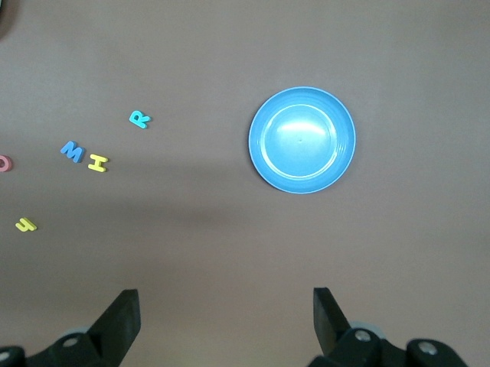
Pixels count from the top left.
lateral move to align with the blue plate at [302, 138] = right by 12 cm
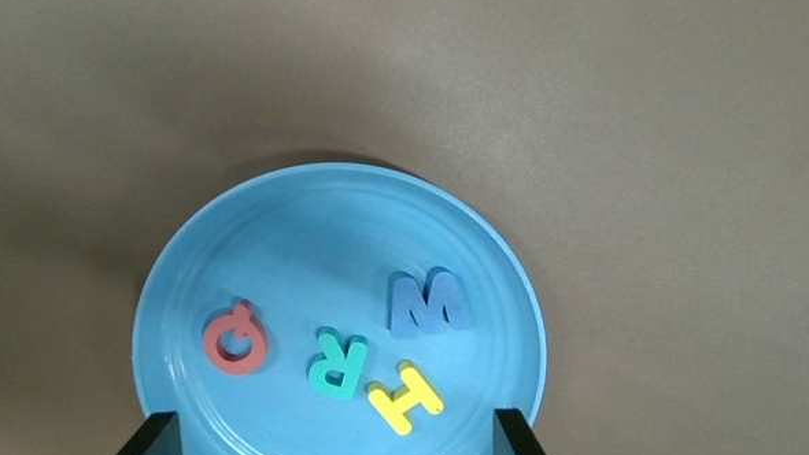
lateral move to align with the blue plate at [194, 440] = left by 8 cm
